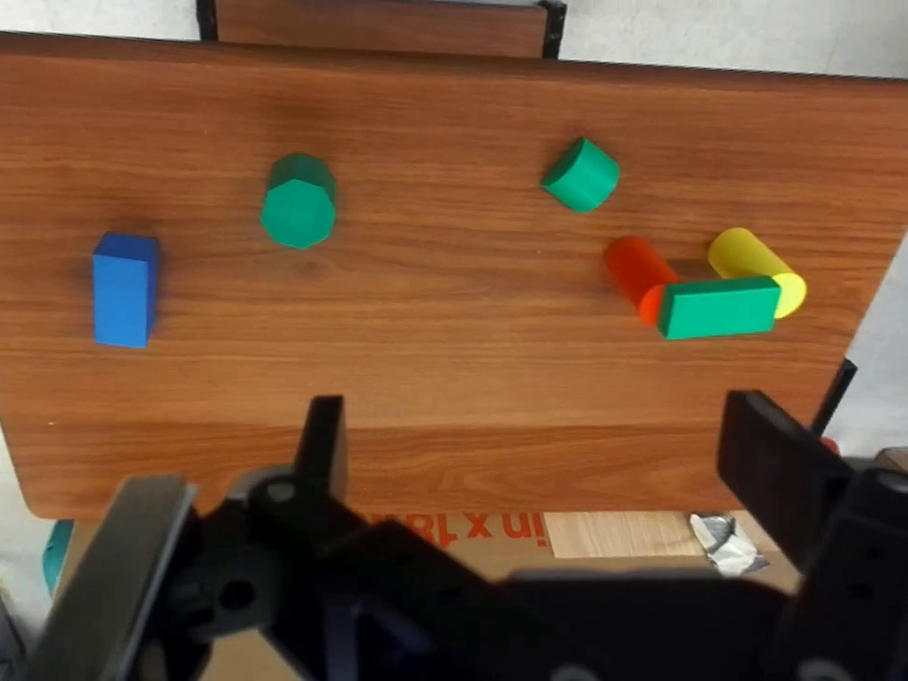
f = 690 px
Prompt: The length of the blue block at pixel (122, 302) is what?
Response: It's 65mm long.

Prompt: How long is the green cylinder at pixel (298, 217), as best you can tell?
Response: Roughly 52mm.

Prompt: what is distance of the blue block at pixel (122, 302) to the camera
Response: The depth is 393mm.

Prompt: Quick check: width of the green cylinder at pixel (298, 217)?
Response: Around 37mm, I'd say.

Prompt: Compare the depth of the green cylinder at pixel (298, 217) and the wooden table at pixel (419, 369). Which is farther?
Response: The more distant is the wooden table.

Prompt: Give your best guess for how wide the blue block at pixel (122, 302) is.
Response: 34mm, roughly.

